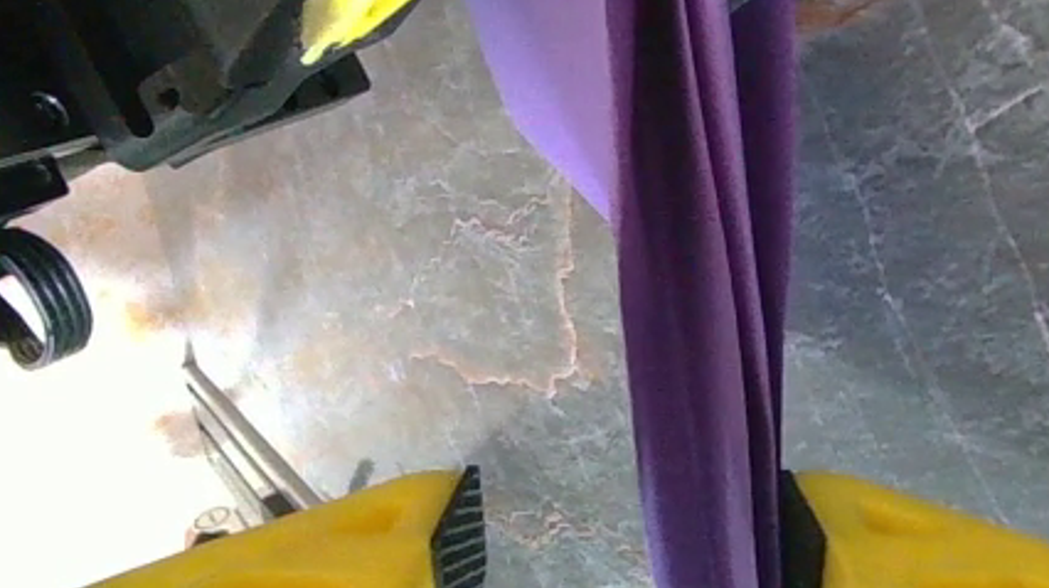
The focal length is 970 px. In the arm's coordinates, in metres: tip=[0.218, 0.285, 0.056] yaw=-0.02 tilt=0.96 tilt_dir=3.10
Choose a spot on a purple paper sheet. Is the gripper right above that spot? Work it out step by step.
Purple paper sheet: pixel (648, 92)
Going straight down, the gripper lands at: (728, 466)
Error right in the picture: about -0.022 m
Error up in the picture: about 0.034 m
Picture right, in the arm's axes = (cos(yaw), sin(yaw)) = (cos(-0.02), sin(-0.02)) = (1.000, -0.020)
Picture up, in the arm's axes = (-sin(yaw), cos(yaw)) = (0.020, 1.000)
Move = error right * picture right + error up * picture up = -0.022 * (1.000, -0.020) + 0.034 * (0.020, 1.000) = (-0.021, 0.034) m
Goal = tip + move = (0.218, 0.285) + (-0.021, 0.034) = (0.197, 0.319) m
Length of the move = sqrt((-0.021)^2 + 0.034^2) = 0.040 m
Lined up (within 0.02 m)? 0.040 >= 0.02, so no
